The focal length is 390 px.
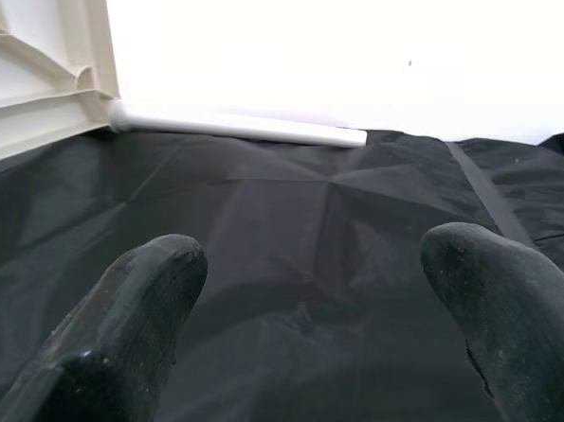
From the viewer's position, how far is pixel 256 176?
365 millimetres

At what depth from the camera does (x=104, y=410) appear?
62 millimetres

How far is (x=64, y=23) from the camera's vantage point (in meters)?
0.474

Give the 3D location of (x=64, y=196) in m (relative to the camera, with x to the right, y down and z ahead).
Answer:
(-0.184, -0.012, 0.321)

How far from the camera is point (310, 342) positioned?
0.219 m

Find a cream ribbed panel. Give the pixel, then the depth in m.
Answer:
(35, 68), 0.448 m

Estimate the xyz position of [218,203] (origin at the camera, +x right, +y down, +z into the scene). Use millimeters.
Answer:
(-55, -6, 328)

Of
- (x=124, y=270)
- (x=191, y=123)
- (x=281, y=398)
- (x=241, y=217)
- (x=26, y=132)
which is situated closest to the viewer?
(x=124, y=270)

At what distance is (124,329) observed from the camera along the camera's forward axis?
0.209 feet

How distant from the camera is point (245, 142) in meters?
0.526

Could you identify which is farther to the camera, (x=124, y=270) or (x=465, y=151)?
(x=465, y=151)

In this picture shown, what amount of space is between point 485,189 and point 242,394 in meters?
0.335

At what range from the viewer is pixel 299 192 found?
1.141 feet

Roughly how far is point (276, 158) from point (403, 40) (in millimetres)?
292

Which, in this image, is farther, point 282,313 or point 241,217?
point 241,217

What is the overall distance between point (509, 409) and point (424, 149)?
484 mm

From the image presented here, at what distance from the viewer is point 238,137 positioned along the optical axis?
0.565 metres

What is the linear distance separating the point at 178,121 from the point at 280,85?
0.171 metres
